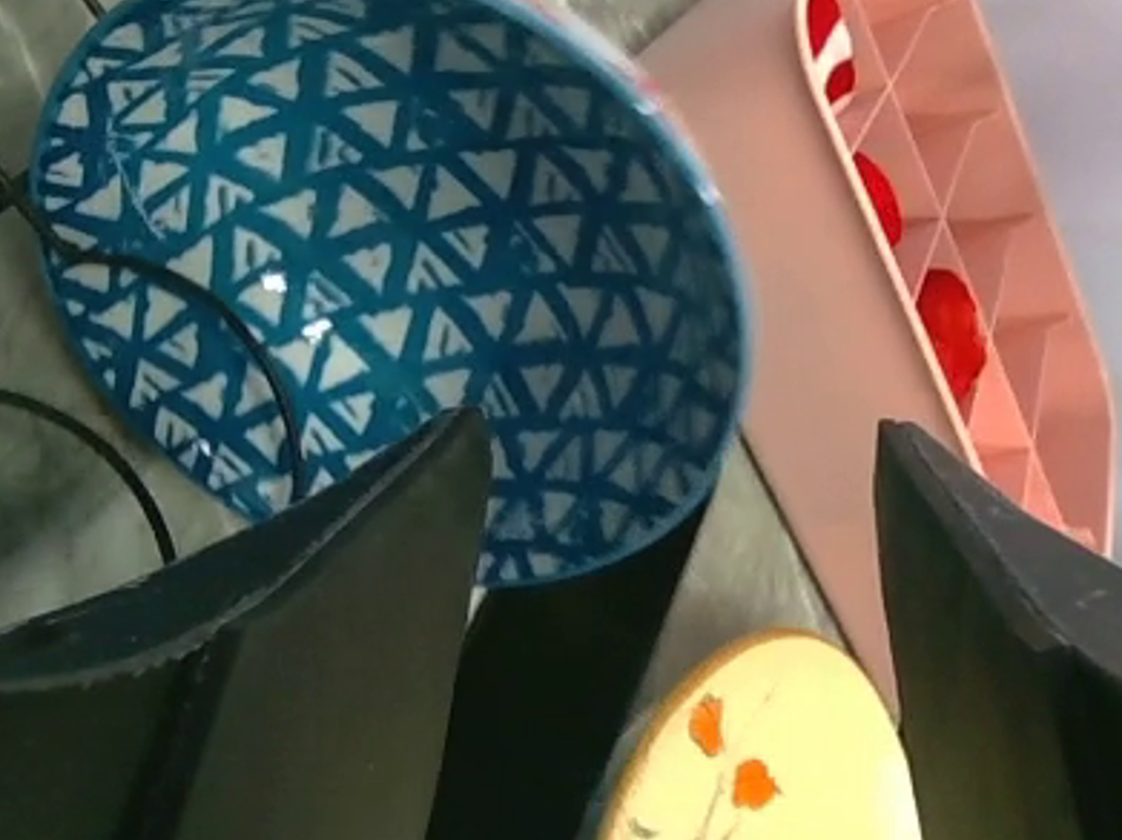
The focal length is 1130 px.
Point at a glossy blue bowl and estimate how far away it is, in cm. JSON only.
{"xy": [385, 245], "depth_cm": 19.7}
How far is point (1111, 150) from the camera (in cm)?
60.7
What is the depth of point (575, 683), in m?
0.214
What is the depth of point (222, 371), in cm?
20.5
